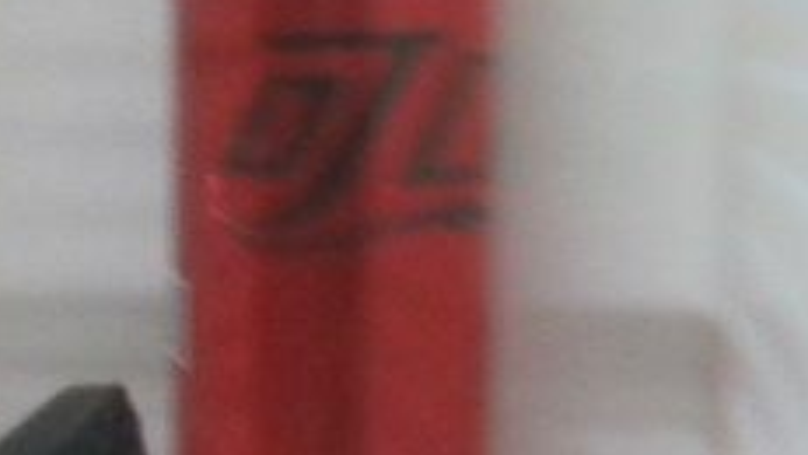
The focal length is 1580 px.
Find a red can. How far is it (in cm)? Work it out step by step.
Position in the image: (334, 22)
Endpoints: (187, 294), (484, 294)
Span in pixels = 484 - 187 = 297 px
Actual span ~ 4.8 cm
Distance = focal length * actual span / span in pixels = 1580 * 4.8 / 297 = 25.5 cm
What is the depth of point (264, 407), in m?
0.24
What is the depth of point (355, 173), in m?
0.24
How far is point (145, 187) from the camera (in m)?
0.30
